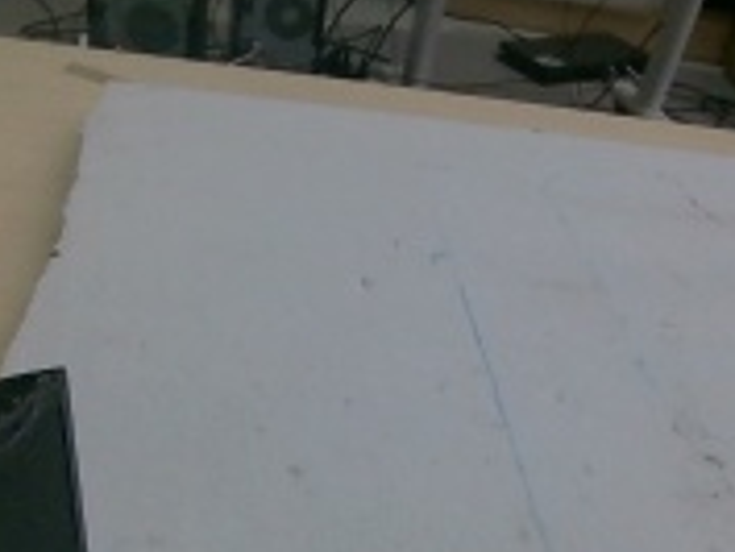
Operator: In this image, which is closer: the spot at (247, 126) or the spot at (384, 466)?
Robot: spot at (384, 466)
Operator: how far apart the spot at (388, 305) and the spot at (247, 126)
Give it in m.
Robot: 0.125
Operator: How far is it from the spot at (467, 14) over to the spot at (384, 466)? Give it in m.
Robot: 2.408
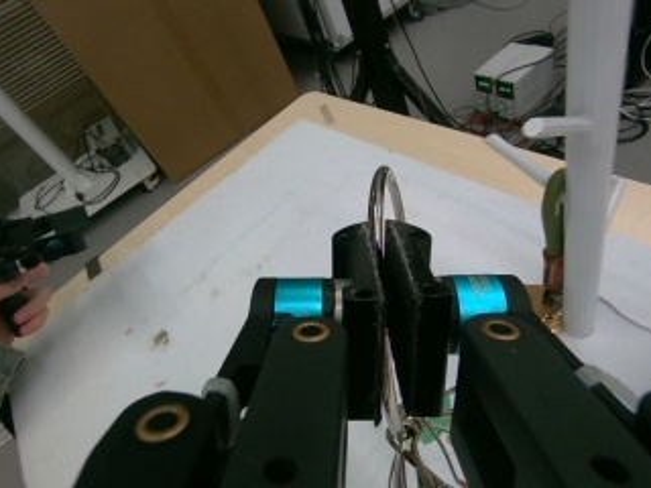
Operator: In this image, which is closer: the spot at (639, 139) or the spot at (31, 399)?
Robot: spot at (31, 399)
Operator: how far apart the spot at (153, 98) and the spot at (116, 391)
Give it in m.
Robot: 1.569
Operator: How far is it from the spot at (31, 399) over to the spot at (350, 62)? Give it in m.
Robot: 2.022
